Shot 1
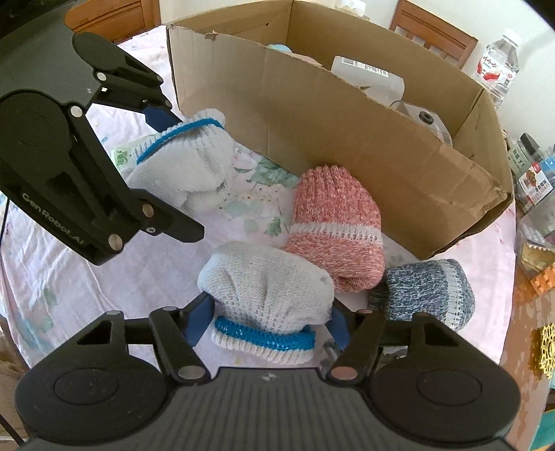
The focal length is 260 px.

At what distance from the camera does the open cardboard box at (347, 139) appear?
5.9 inches
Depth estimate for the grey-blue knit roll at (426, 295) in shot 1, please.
5.5 inches
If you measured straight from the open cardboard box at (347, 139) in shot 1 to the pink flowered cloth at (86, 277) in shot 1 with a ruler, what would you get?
8.3 inches
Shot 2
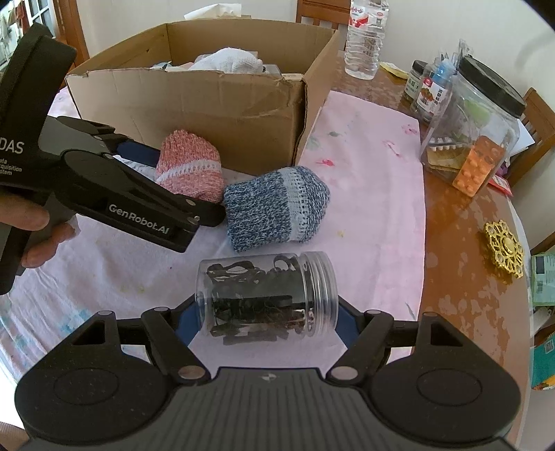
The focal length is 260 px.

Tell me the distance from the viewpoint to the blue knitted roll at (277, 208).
6.8 inches
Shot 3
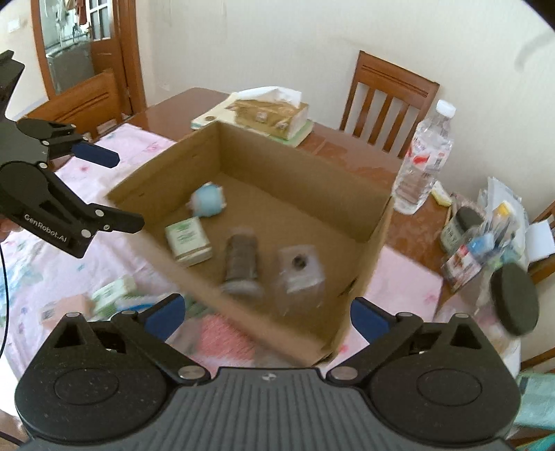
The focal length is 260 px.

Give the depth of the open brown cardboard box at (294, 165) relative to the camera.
13.8 inches
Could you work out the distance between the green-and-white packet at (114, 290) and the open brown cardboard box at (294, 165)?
11.4 inches
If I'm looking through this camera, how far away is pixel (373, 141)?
44.3 inches
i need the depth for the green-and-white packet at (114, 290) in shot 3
10.6 inches
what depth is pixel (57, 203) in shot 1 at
2.8 inches
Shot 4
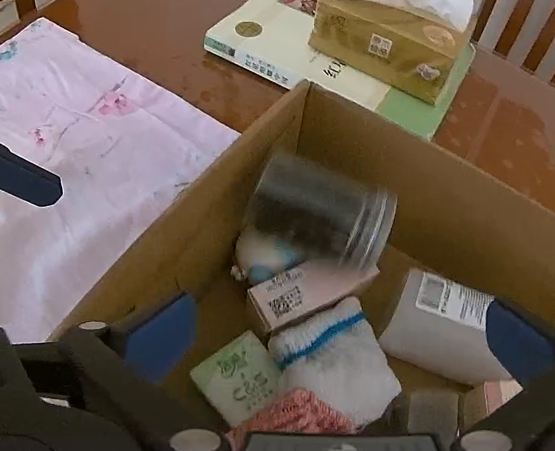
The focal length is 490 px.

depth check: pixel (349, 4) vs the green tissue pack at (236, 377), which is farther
pixel (349, 4)
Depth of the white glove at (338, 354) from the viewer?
10.0 inches
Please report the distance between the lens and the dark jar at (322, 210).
10.2 inches
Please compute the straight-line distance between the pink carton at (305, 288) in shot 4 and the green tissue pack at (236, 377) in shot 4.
2.6 inches
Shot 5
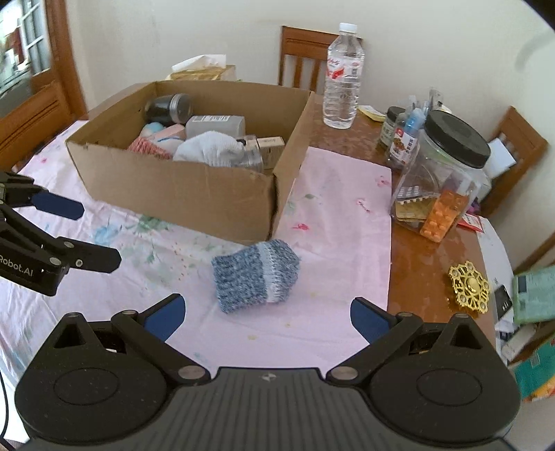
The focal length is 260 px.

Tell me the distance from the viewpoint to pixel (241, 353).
8.3 inches
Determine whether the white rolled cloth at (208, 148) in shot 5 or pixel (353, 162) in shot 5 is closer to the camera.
the white rolled cloth at (208, 148) in shot 5
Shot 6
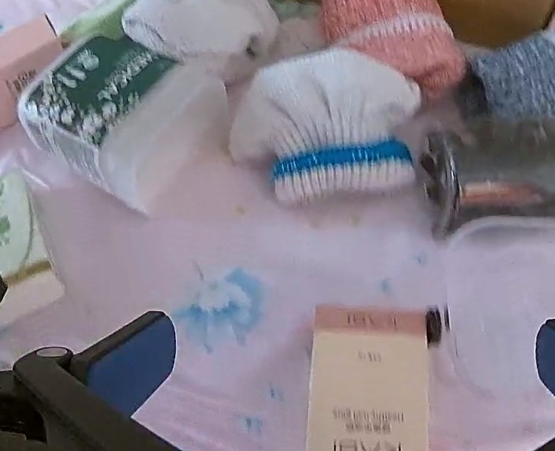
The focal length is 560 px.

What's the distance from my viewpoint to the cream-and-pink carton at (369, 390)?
7.2 inches
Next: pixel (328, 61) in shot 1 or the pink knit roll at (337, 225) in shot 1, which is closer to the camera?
the pink knit roll at (337, 225) in shot 1
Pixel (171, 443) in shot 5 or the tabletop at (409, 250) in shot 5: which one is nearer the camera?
pixel (171, 443) in shot 5
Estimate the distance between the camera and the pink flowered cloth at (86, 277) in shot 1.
6.3 inches
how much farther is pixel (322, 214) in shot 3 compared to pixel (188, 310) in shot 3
3.5 inches
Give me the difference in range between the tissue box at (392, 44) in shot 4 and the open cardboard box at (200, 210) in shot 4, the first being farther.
5.4 inches
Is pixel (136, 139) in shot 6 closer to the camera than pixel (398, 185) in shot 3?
yes
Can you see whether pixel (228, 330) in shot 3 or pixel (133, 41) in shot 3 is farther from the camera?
pixel (133, 41) in shot 3
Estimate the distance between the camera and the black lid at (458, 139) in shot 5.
8.1 inches
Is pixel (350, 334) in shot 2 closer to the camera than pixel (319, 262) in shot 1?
yes
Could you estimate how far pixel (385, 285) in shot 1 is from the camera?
6.1 inches
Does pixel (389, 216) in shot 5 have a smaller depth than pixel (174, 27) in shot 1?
no
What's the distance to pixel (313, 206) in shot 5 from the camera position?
12.8 inches
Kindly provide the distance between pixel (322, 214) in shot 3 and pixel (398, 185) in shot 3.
6.8 inches
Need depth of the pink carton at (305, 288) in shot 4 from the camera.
11.3 inches
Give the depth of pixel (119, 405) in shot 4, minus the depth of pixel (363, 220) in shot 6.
-6.9 inches
